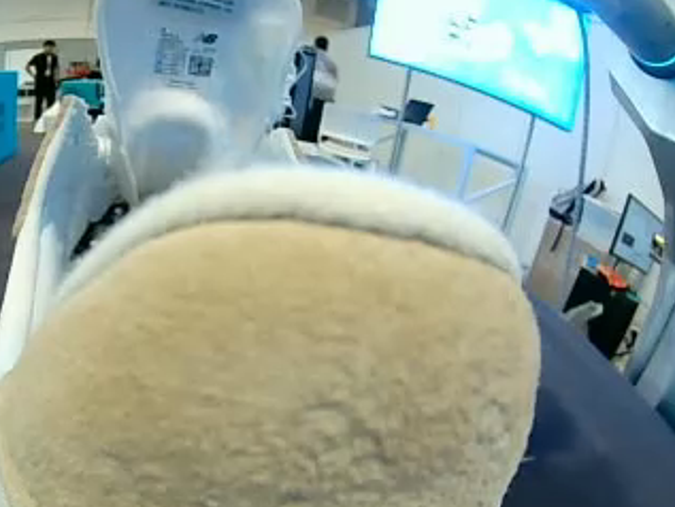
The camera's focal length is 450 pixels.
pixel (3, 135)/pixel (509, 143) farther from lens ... Pixel (509, 143).
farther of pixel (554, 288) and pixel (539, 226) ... Pixel (539, 226).
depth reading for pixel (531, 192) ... 3.3 metres.
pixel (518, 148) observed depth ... 3.2 metres.
